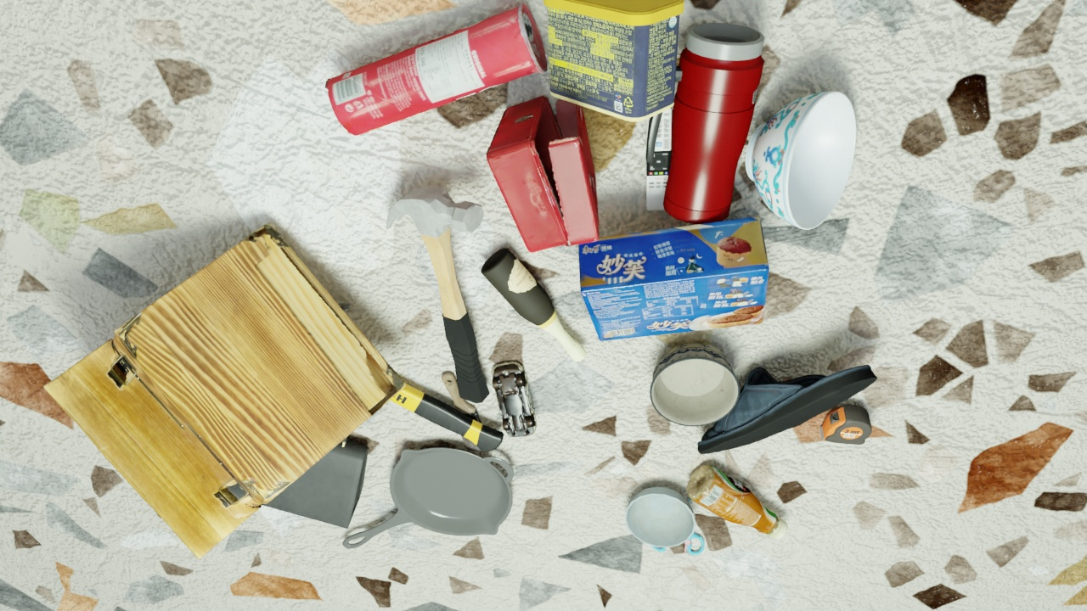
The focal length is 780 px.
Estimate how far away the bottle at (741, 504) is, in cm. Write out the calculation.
Edge pixels: (689, 475), (785, 530)
True size parallel to the image plane ≈ 16.4 cm
Apparent size = √((785 − 689)² + (530 − 475)²) = 111 px
Distance from the camera = focal length × true size ÷ apparent size = 780 × 16.4 ÷ 111 = 115.2 cm
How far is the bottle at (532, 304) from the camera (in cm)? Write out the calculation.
Edge pixels: (490, 256), (584, 358)
True size parallel to the image plane ≈ 17.9 cm
Apparent size = √((584 − 490)² + (358 − 256)²) = 139 px
Distance from the camera = focal length × true size ÷ apparent size = 780 × 17.9 ÷ 139 = 100.4 cm
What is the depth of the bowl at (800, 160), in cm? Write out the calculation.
Edge pixels: (809, 94), (809, 229)
True size parallel to the image plane ≈ 14.6 cm
Apparent size = 229 − 94 = 135 px
Distance from the camera = focal length × true size ÷ apparent size = 780 × 14.6 ÷ 135 = 84.4 cm
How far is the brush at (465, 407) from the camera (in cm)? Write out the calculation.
Edge pixels: (449, 371), (477, 444)
True size parallel to the image plane ≈ 11.4 cm
Apparent size = √((477 − 449)² + (444 − 371)²) = 78 px
Distance from the camera = focal length × true size ÷ apparent size = 780 × 11.4 ÷ 78 = 114.0 cm
